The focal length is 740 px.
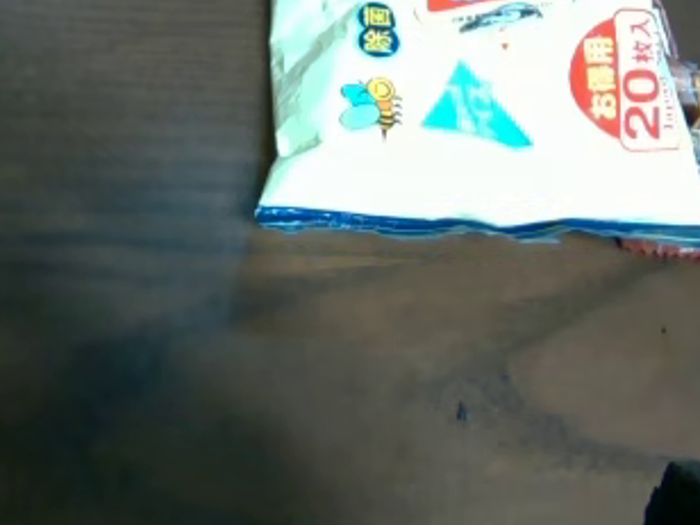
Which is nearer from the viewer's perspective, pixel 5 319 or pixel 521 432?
pixel 5 319

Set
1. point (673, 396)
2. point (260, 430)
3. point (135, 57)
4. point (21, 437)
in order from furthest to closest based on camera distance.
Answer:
point (673, 396) > point (135, 57) > point (260, 430) > point (21, 437)

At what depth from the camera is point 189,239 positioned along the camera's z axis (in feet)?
0.616

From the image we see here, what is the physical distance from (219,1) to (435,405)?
13.4 centimetres

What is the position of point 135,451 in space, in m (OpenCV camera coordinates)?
(-0.049, 0.043, 0.164)

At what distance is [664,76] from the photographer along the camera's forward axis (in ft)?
0.656

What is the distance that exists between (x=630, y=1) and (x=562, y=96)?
3.1 cm

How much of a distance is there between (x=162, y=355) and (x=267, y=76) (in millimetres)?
90

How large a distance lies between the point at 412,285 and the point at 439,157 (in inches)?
1.48

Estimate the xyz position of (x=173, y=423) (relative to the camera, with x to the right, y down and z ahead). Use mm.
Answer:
(-41, 37, 170)

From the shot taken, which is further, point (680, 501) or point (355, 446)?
point (355, 446)

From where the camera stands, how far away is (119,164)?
0.617 ft

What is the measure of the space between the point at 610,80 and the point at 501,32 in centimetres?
3.1

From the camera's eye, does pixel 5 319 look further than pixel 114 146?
No

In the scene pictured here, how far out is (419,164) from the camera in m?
0.188

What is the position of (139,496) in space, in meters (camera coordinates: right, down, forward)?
(-0.047, 0.052, 0.161)

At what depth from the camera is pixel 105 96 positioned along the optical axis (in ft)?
0.637

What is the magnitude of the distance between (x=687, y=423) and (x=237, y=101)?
160mm

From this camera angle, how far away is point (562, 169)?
0.648ft

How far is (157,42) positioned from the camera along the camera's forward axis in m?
0.207

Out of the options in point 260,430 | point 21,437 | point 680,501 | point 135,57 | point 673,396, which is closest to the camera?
point 680,501

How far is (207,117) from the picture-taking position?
203 millimetres

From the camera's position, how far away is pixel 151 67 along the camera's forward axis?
0.203m
